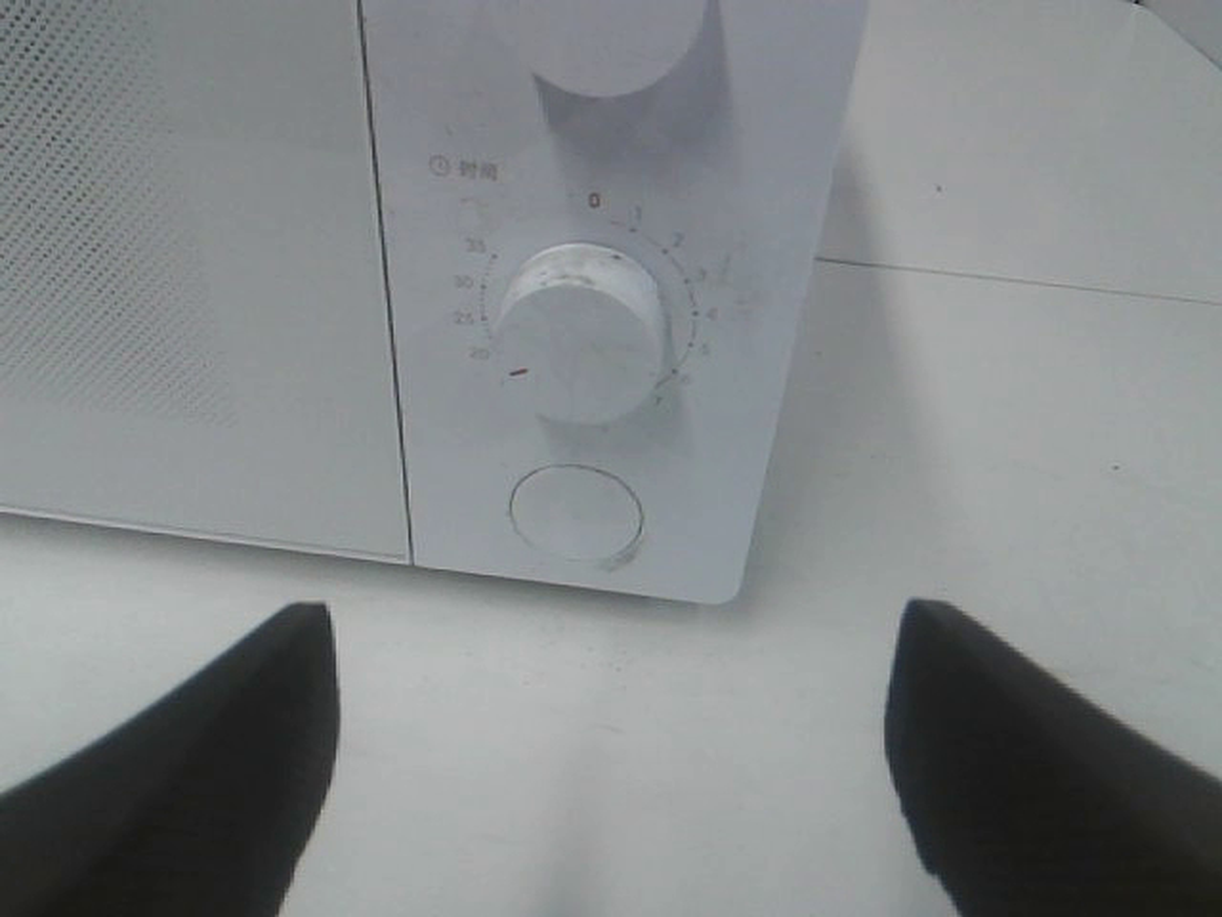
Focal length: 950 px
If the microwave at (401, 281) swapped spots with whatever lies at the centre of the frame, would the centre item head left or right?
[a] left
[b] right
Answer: [a]
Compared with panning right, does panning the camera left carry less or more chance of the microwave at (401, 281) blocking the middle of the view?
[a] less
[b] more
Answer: [b]
